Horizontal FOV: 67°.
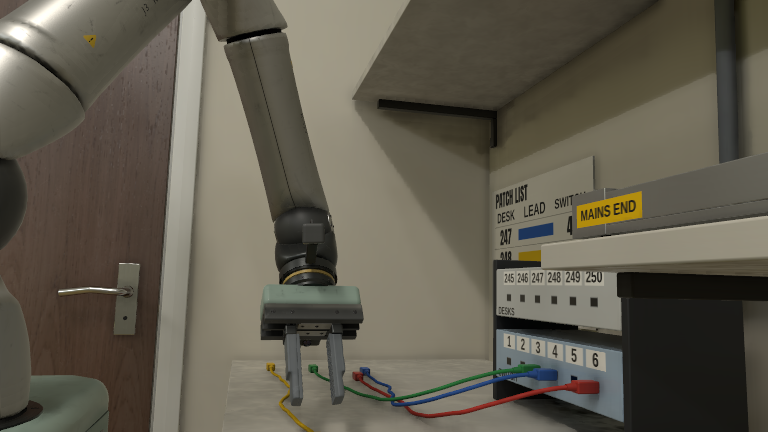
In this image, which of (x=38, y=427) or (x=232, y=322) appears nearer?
(x=38, y=427)

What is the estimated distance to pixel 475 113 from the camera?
140.1 cm

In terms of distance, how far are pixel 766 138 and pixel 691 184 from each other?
0.468m

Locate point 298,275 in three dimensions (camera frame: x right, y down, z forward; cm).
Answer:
(-9.9, 6.9, 66.5)

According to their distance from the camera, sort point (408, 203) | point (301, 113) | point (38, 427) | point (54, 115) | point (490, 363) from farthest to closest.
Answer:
point (408, 203) > point (490, 363) > point (301, 113) > point (54, 115) > point (38, 427)

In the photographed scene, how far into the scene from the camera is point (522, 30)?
0.975 m

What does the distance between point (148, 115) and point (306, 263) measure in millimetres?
787

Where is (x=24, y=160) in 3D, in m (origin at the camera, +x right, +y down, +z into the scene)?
(-0.749, -0.116, 1.202)

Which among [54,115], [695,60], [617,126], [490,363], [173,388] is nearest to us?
[54,115]

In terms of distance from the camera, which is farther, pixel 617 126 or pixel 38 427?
pixel 617 126

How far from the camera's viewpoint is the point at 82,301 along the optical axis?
3.930 feet

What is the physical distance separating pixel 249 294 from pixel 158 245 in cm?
22.1

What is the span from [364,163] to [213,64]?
1.349 feet

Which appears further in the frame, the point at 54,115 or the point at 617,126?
the point at 617,126

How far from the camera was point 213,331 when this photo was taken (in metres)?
1.250

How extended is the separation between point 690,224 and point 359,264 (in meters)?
1.057

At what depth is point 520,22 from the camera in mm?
946

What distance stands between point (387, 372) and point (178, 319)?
0.463 metres

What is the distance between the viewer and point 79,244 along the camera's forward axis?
1.209 m

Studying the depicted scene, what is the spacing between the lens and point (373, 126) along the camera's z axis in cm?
138.8

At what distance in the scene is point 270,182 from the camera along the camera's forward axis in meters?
0.705

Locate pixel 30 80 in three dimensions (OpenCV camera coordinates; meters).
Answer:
(-0.266, -0.102, 0.433)

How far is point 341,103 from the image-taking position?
1.376 metres
